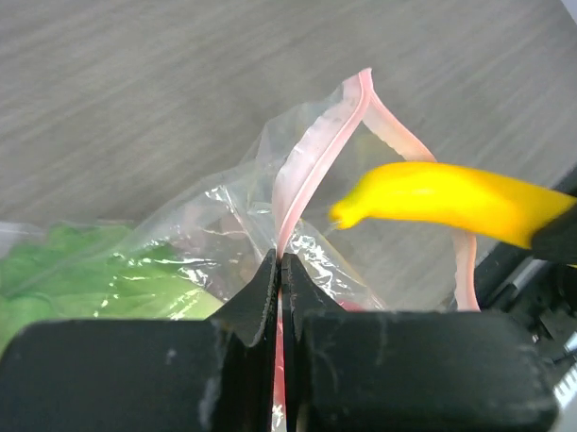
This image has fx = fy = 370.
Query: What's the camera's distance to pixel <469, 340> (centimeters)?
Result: Approximately 3.3 centimeters.
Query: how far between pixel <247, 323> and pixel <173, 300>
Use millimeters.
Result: approx 214 millimeters
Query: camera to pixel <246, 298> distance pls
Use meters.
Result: It's about 0.099 meters away.
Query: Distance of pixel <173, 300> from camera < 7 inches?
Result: nope
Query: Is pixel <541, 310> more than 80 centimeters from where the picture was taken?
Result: nope
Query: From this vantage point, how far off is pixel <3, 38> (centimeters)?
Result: Close to 27.9 centimeters.
